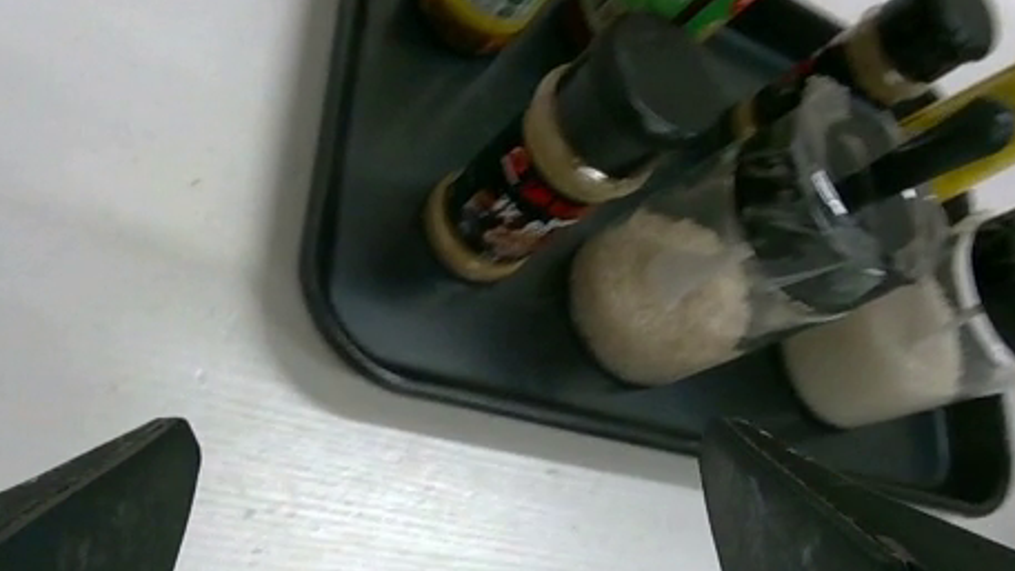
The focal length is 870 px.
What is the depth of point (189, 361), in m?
0.249
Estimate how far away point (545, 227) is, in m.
0.266
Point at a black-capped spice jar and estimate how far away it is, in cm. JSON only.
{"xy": [638, 98], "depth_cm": 21.4}
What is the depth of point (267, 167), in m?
0.278
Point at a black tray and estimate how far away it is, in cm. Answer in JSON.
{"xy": [411, 107], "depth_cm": 31.4}
